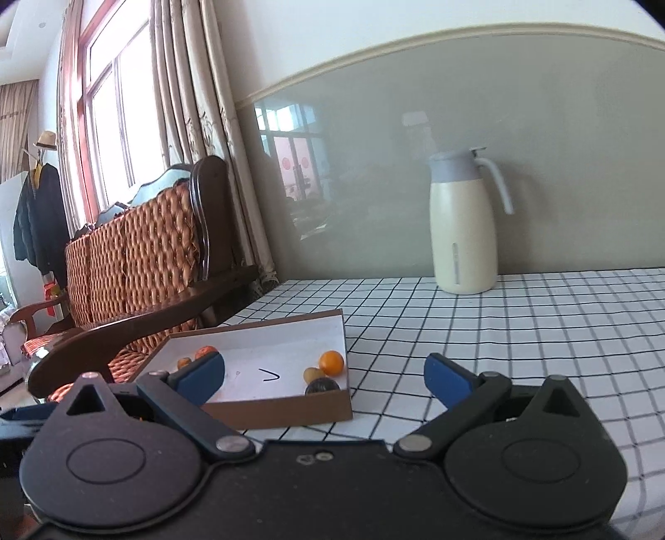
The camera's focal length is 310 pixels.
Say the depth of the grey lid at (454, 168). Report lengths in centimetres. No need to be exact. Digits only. 50
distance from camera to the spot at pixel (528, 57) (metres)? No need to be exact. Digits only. 0.43
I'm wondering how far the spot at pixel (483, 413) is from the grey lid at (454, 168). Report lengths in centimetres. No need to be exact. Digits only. 53
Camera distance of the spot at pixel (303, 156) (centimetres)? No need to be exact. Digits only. 77
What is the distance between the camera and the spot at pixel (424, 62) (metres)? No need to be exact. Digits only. 0.54
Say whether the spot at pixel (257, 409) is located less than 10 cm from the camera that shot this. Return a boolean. False
